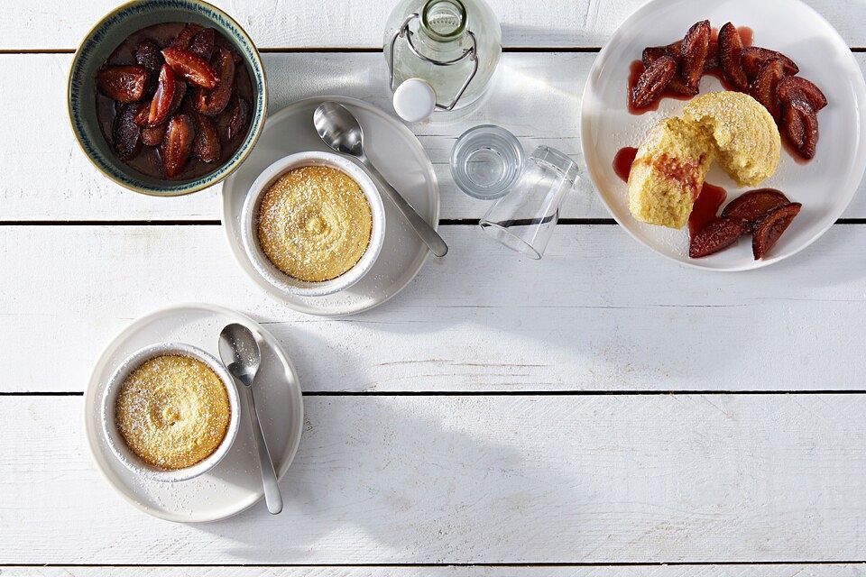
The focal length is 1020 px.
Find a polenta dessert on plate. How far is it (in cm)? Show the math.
Location: (695, 153)
Opposite edges: (629, 202), (768, 114)
Apparent size = √((768 - 629)² + (202 - 114)²) = 165 px
True size ≈ 11.9 cm
Depth = focal length × true size / apparent size = 1020 × 11.9 / 165 = 73.6 cm
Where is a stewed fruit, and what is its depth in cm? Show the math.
Location: (173, 100)
Opposite edges: (144, 172), (204, 28)
Apparent size = √((204 - 144)² + (172 - 28)²) = 156 px
True size ≈ 11.0 cm
Depth = focal length × true size / apparent size = 1020 × 11.0 / 156 = 71.9 cm
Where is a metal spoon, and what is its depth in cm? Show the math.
Location: (244, 371)
Opposite edges: (234, 323), (275, 514)
Apparent size = √((275 - 234)² + (514 - 323)²) = 195 px
True size ≈ 14.5 cm
Depth = focal length × true size / apparent size = 1020 × 14.5 / 195 = 75.8 cm
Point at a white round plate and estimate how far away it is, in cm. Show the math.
Location: (241, 457)
Opposite edges: (196, 304), (208, 520)
Apparent size = √((208 - 196)² + (520 - 304)²) = 216 px
True size ≈ 16.4 cm
Depth = focal length × true size / apparent size = 1020 × 16.4 / 216 = 77.4 cm
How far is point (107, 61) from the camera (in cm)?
71.5
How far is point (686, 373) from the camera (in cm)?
78.8
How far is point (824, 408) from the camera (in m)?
0.791
